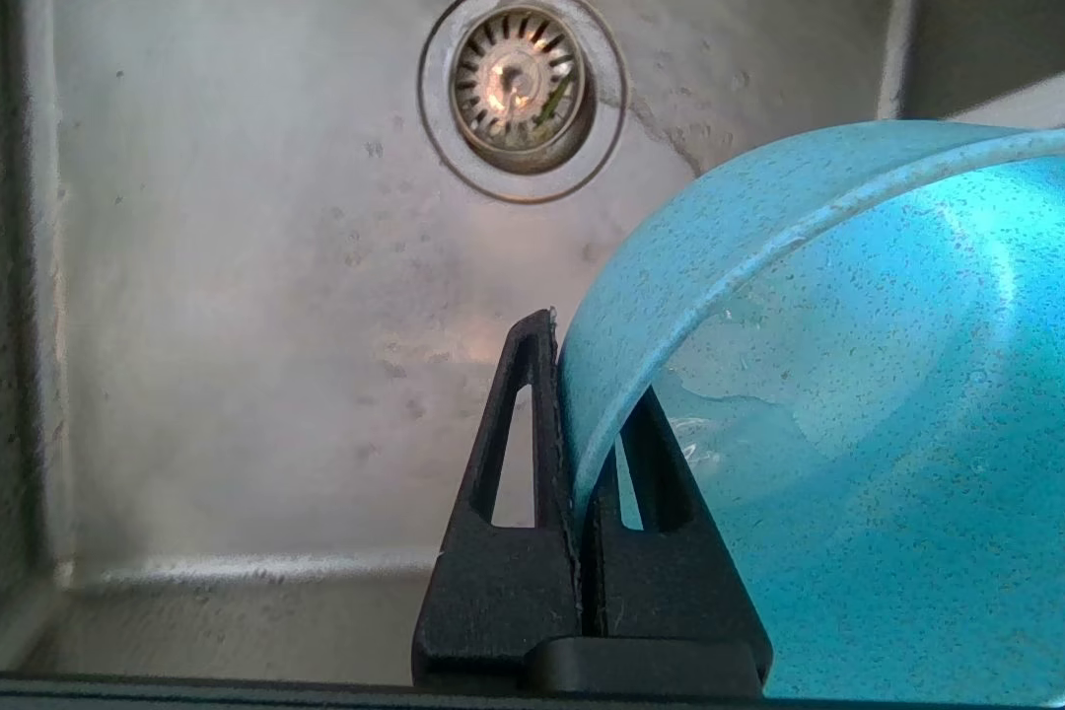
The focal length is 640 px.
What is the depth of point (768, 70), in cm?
38.0
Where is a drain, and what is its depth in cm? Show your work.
Position in the image: (519, 87)
Endpoints: (451, 100), (586, 81)
Size in the image = sqrt((586 - 451)^2 + (100 - 81)^2) = 136 px
Actual size: about 7.7 cm
Distance from the camera = focal length * actual size / size in the image = 640 * 7.7 / 136 = 36.2 cm
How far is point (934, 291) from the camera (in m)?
0.157
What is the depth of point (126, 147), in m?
0.306
